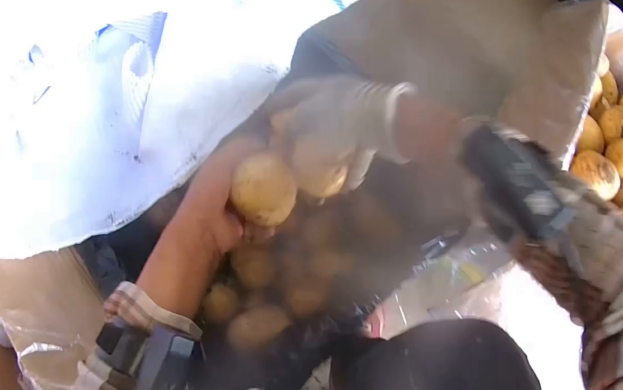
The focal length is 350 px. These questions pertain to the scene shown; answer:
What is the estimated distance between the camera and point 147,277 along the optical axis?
247mm

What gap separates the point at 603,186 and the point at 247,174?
40.3 centimetres

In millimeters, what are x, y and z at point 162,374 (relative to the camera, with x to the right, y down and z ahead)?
(-98, 110, 183)

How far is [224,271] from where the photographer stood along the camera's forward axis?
1.567 feet

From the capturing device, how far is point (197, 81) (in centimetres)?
32.3

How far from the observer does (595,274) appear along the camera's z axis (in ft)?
0.494

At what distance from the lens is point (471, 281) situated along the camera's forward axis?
29.3 cm

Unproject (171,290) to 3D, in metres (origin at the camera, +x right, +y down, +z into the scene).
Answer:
(-0.110, 0.071, 0.246)

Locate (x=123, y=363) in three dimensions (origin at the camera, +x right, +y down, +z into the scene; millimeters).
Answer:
(-139, 114, 199)

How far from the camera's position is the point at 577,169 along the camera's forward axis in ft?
1.089

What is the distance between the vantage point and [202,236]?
10.89 inches

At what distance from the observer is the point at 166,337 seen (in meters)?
0.194

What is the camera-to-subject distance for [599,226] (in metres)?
0.157
